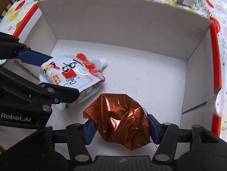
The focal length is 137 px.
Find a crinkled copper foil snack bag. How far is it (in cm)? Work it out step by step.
Location: (122, 120)
Endpoints: (98, 96), (143, 146)
Size in the image = sqrt((143 - 98)^2 + (146 - 96)^2) = 67 px
Actual size ≈ 6.8 cm
Depth = focal length * actual size / size in the image = 137 * 6.8 / 67 = 13.9 cm
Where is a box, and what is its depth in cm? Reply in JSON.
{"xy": [124, 23], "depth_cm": 19.1}
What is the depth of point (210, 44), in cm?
13.7
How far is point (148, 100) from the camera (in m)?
0.213
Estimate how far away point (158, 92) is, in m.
0.217
